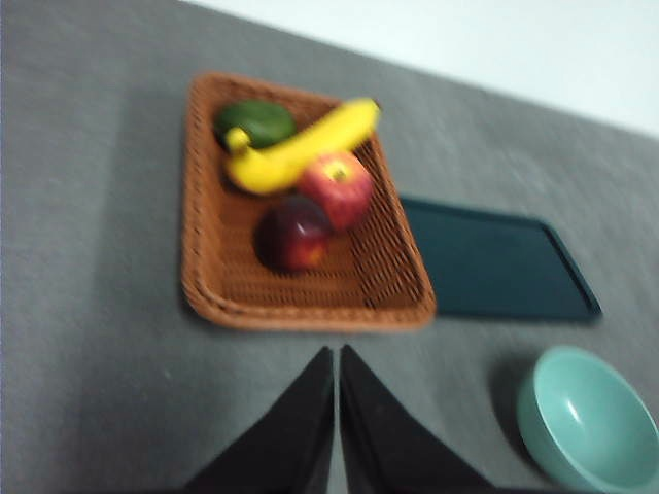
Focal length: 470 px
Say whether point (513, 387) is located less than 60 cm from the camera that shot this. Yep.
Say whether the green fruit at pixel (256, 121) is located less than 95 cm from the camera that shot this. Yep.
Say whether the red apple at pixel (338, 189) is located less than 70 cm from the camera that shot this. Yep.
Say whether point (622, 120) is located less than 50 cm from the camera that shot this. Nope.
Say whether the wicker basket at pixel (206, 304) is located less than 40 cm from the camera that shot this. Yep.
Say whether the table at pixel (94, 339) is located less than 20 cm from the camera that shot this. Nope.
